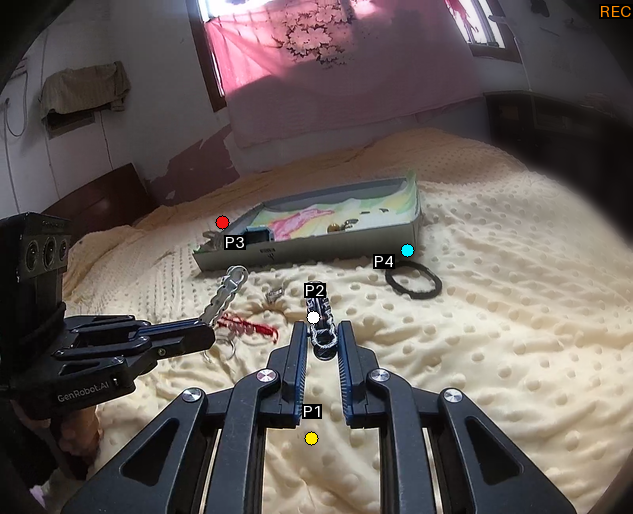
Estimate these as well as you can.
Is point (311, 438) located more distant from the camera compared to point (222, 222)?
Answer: nope
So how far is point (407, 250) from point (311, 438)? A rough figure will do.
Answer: The distance is about 8 in.
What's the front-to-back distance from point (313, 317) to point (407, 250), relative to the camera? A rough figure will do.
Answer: Point (407, 250) is farther by 5 in.
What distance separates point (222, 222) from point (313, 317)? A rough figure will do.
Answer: Just about 21 in.
